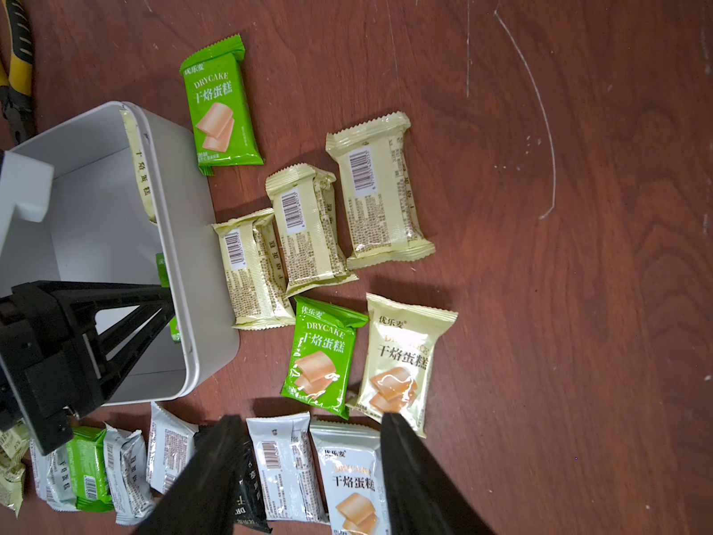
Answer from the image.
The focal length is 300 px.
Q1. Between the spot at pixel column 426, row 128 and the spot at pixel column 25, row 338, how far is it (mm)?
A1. 248 mm

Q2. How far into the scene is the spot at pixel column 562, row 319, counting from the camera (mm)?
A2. 196 mm

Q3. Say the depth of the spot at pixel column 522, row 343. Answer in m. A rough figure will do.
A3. 0.20 m

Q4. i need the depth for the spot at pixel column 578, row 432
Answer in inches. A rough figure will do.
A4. 8 in

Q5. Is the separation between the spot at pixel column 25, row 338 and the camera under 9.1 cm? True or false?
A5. False

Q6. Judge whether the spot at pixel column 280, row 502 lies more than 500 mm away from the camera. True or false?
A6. False

